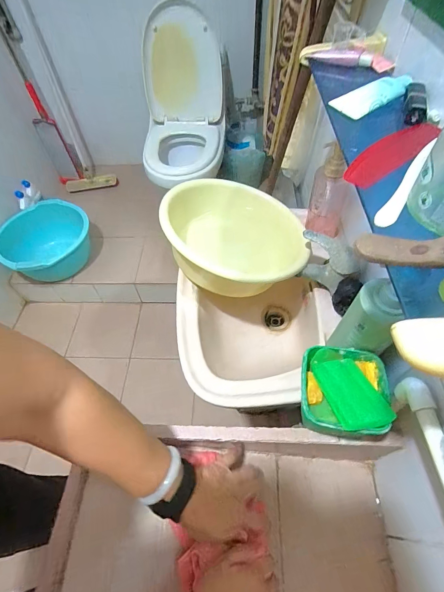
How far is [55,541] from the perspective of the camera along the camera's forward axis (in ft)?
1.332

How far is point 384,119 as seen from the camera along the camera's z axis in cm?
41.0

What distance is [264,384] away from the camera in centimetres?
52.3

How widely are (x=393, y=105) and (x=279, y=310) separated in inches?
18.45

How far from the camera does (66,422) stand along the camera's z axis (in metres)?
0.279

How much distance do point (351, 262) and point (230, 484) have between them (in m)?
0.410

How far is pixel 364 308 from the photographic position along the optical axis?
0.403m

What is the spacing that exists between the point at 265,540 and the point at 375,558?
0.218m

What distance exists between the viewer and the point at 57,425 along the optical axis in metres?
0.277

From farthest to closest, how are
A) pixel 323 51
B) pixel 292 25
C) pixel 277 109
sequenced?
pixel 277 109
pixel 292 25
pixel 323 51

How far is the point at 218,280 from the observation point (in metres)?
0.596

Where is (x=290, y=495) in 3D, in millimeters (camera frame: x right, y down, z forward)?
(114, 336, 517)

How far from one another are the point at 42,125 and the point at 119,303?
40.39 inches

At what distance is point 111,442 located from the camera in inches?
11.96

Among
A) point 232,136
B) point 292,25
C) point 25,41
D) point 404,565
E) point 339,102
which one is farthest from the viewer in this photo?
point 232,136

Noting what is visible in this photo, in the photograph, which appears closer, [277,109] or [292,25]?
[292,25]

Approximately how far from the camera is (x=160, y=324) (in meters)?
1.540

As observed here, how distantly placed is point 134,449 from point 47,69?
5.660 feet

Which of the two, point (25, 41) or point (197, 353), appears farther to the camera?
point (25, 41)

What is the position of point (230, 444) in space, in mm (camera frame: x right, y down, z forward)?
(14, 252, 523)

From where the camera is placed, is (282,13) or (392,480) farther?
(282,13)

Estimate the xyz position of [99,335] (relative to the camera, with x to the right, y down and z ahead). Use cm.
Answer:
(-61.8, 20.1, 155.4)

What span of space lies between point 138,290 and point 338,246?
3.599 ft
